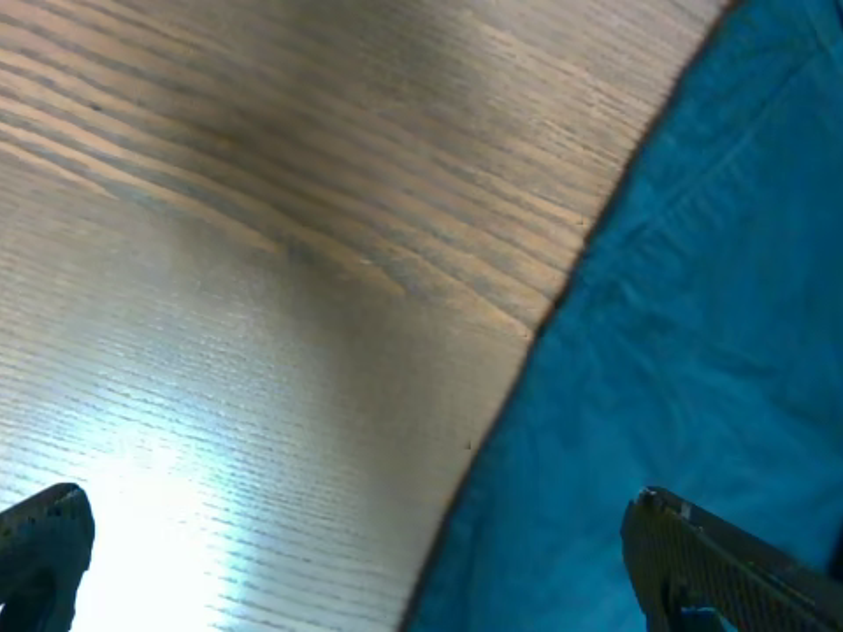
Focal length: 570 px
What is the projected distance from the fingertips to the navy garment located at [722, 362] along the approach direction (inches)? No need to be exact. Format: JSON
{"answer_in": 8}
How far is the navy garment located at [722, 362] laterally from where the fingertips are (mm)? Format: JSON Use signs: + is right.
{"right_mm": 203}
